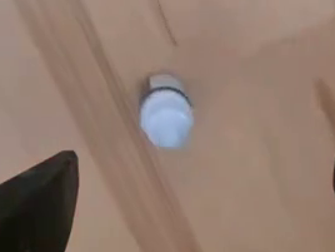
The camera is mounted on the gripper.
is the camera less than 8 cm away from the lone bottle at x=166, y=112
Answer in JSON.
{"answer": false}
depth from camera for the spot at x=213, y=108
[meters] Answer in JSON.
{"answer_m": 0.174}
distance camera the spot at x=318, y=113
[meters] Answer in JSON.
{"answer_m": 0.178}
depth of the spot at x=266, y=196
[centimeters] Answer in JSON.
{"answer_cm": 18.9}
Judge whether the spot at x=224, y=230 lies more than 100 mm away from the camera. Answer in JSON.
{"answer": true}
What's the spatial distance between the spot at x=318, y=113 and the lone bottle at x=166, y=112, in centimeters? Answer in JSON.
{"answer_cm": 7.3}
